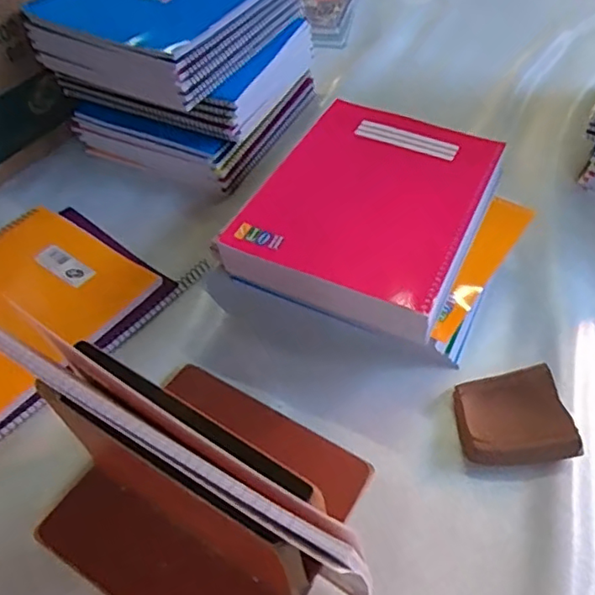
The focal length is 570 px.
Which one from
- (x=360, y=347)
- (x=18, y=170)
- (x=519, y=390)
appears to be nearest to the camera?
(x=519, y=390)

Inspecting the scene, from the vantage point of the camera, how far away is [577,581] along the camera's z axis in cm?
40.8

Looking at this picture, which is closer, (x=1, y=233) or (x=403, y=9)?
(x=1, y=233)

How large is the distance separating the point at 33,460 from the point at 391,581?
327 millimetres

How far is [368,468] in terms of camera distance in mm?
465

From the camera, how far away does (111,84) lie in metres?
0.69

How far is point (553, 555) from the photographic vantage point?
16.61 inches

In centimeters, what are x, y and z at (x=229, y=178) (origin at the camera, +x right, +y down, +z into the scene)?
(-8.3, -14.9, 71.6)

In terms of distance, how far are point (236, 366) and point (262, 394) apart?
0.139 feet

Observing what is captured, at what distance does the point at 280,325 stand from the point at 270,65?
33.0 centimetres

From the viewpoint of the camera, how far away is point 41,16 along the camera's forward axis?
698mm

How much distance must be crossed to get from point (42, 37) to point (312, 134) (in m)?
0.34

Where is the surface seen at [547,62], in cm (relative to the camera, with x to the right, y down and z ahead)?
(43.7, -41.1, 93.5)

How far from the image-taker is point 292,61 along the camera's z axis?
0.75m

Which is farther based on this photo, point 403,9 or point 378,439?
point 403,9

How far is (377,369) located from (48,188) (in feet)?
1.58

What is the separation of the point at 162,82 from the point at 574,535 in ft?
1.93

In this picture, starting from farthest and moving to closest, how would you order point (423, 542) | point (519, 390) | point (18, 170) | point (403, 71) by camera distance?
point (403, 71)
point (18, 170)
point (519, 390)
point (423, 542)

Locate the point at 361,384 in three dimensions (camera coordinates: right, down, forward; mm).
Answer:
(62, 83, 541)

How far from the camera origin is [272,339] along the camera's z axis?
0.58 metres

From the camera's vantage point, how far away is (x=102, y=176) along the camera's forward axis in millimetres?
787

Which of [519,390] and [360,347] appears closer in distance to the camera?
[519,390]

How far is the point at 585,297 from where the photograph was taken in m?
0.58
